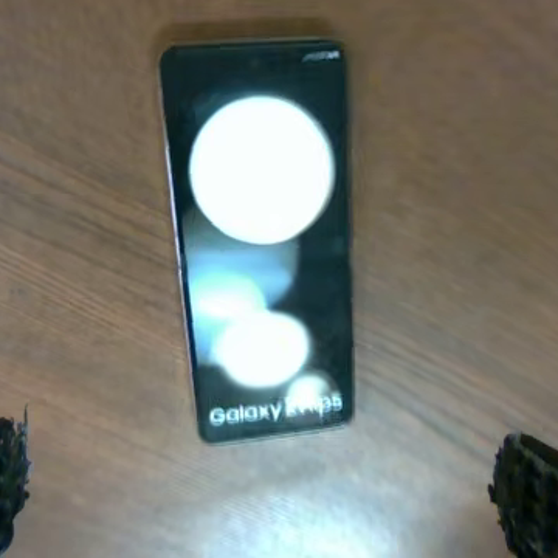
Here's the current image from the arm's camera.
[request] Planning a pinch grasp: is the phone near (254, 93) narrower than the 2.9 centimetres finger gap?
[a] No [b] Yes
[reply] a
